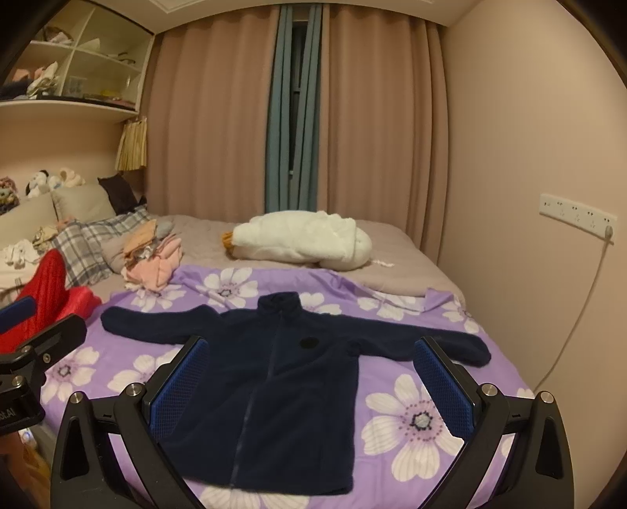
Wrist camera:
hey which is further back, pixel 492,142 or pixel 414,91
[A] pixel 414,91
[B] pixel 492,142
[A]
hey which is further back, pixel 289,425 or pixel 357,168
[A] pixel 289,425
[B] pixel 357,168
[B]
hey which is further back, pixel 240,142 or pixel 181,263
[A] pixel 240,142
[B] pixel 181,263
[A]
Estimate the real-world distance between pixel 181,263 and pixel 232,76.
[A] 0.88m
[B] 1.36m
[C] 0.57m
[B]
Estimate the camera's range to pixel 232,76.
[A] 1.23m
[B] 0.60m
[A]
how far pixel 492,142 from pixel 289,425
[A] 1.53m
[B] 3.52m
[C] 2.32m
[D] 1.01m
[A]
